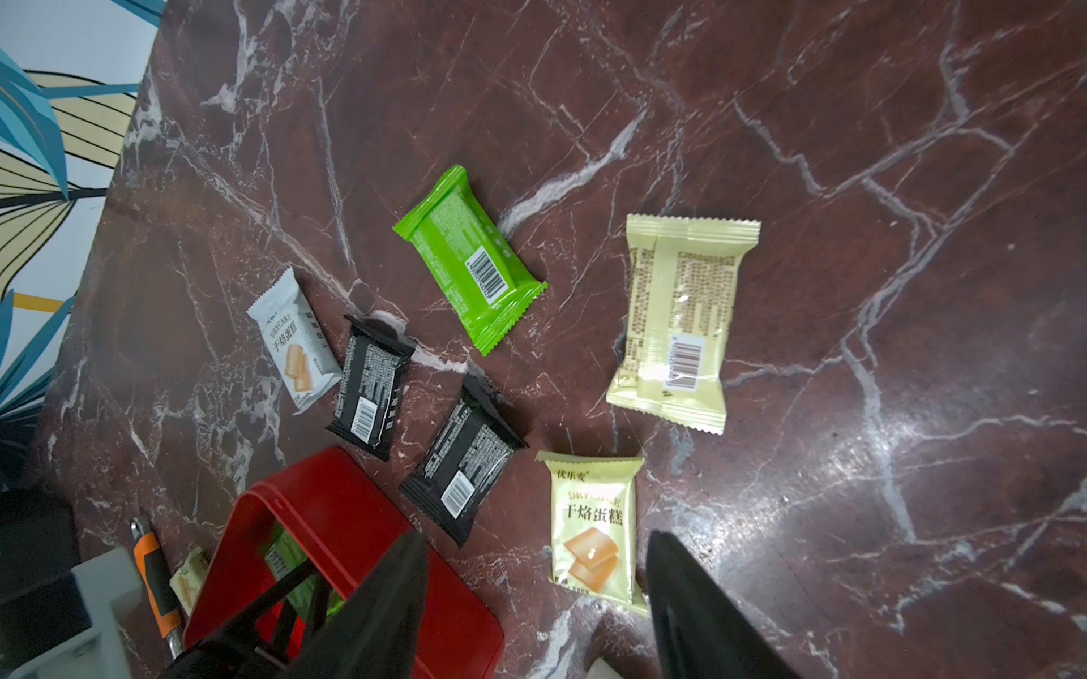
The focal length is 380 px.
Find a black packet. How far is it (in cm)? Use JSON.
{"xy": [447, 486], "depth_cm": 23.2}
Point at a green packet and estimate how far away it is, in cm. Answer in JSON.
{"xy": [488, 286], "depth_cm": 20.5}
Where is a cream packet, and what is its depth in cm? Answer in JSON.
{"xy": [281, 312], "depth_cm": 27.1}
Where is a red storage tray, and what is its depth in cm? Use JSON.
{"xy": [322, 496], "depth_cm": 24.4}
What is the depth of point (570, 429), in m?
0.213
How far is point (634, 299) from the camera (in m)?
0.178
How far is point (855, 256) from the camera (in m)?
0.156
